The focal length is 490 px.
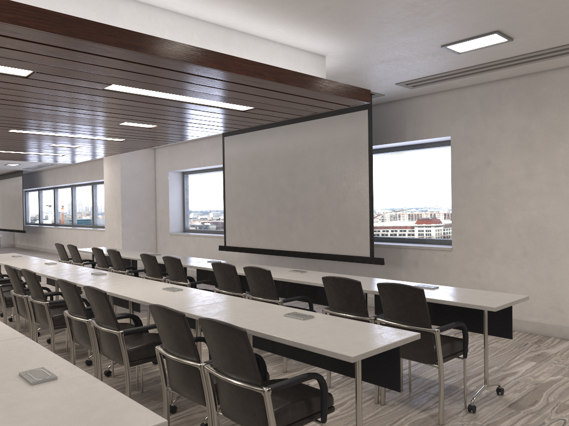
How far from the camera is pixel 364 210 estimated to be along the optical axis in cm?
647

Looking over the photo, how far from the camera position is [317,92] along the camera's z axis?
14.1 ft

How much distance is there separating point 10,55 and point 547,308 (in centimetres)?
559

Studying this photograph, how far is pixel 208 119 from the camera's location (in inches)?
216

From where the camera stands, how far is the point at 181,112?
5.06m

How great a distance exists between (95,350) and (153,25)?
2448 mm

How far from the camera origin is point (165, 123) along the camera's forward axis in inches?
226

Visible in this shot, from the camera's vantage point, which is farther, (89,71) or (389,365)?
(89,71)

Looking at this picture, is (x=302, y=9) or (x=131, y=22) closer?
(x=131, y=22)

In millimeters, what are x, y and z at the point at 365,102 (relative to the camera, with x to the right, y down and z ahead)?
(777, -1063, 4738)

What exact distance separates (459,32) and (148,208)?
8.94 metres

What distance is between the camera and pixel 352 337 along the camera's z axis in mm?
2570

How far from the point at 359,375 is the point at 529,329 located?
3.84 metres

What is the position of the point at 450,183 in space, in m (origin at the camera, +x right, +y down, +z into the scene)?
(2.27, -0.41, 6.72)

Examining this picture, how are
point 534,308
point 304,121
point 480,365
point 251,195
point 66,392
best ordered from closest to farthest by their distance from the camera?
point 66,392 < point 480,365 < point 534,308 < point 304,121 < point 251,195

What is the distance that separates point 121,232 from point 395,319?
894 cm

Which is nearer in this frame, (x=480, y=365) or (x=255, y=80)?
(x=255, y=80)

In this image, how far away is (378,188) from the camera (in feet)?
24.9

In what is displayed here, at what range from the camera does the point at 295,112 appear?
16.9ft

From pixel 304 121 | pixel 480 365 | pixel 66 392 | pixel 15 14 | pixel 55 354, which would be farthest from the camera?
pixel 304 121

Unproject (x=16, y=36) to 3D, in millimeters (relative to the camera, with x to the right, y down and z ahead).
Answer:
(-1525, -1007, 2808)

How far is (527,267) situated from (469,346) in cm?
127

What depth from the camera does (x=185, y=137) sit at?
22.6ft
